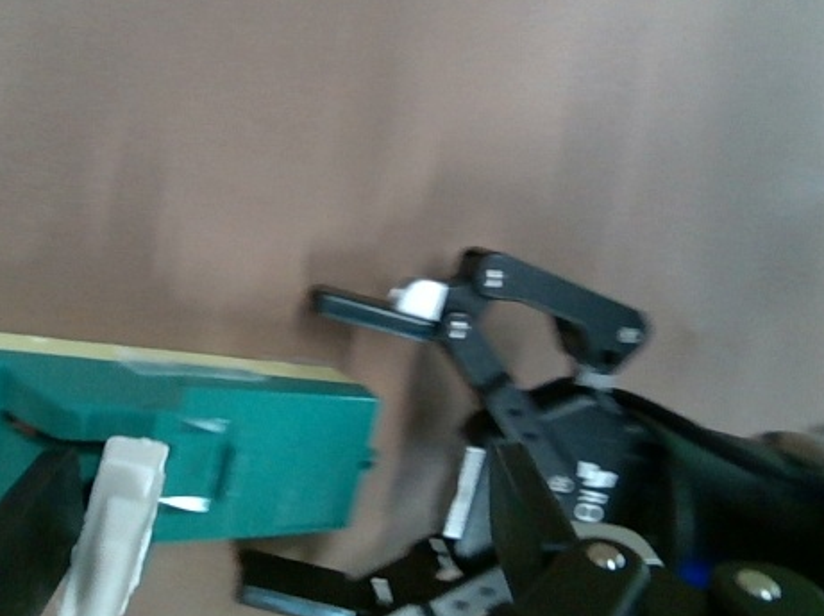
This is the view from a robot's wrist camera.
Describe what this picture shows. A slightly blurry view of a black robotic gripper with jointed fingers near a green object with a pale yellow edge, over a plain brownish surface.
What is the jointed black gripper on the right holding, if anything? Nothing that can be seen
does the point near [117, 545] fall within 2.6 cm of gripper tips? No
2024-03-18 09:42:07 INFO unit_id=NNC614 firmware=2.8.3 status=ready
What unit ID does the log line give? NNC614
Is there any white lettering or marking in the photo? Yes, there are white markings on the dark body of the device at the right.
